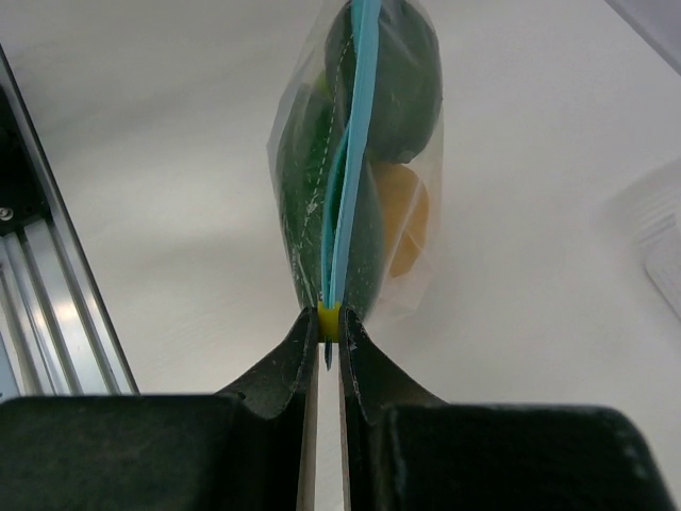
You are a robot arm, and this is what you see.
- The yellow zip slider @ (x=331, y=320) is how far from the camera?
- I'd say 0.147 m.
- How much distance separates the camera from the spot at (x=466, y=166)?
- Depth: 0.457 m.
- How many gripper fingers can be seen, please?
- Two gripper fingers can be seen.
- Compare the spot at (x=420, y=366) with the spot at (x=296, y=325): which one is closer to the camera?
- The spot at (x=296, y=325) is nearer the lens.
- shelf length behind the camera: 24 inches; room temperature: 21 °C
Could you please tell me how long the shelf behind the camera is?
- 24 inches
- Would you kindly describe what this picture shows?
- A dark two-fingered gripper is at a small tab on the blue seal of a clear bag holding dark green items and an orange one, above a pale surface.
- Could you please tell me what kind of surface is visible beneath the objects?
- A plain, pale surface
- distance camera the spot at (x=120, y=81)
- The depth is 0.485 m.
